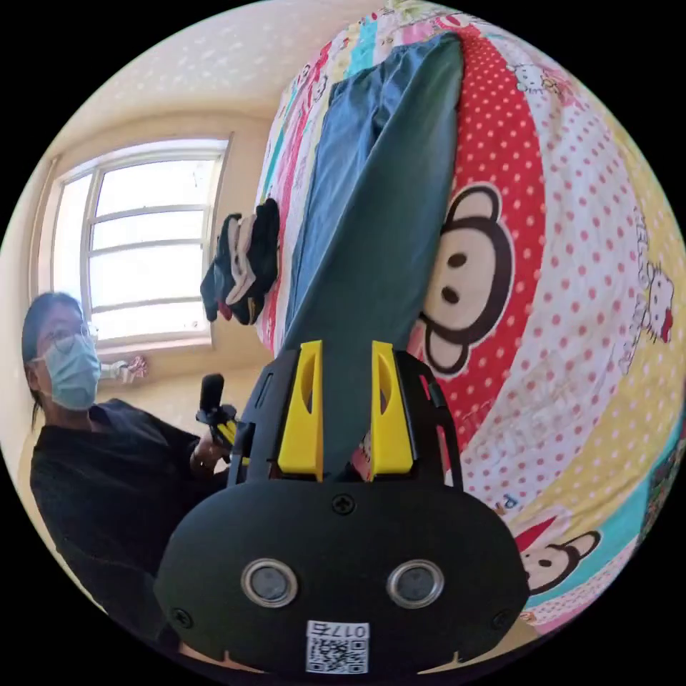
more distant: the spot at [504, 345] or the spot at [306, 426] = spot at [504, 345]
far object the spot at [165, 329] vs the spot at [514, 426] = spot at [165, 329]
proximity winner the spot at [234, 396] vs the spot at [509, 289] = spot at [509, 289]
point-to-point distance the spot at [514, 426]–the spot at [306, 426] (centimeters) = 17
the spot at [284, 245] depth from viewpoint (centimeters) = 53
